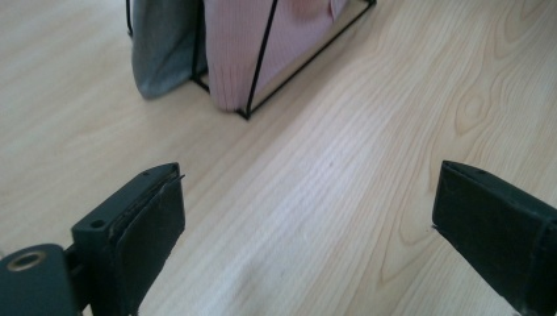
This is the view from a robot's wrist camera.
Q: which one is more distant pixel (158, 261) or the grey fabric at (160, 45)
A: The grey fabric at (160, 45)
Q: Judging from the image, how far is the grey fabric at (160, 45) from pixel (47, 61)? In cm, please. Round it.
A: 14 cm
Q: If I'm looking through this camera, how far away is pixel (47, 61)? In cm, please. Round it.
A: 26 cm
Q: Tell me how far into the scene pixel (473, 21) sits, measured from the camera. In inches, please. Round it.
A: 11 in
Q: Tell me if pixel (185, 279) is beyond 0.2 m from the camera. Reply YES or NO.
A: NO
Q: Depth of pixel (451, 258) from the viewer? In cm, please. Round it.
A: 17 cm
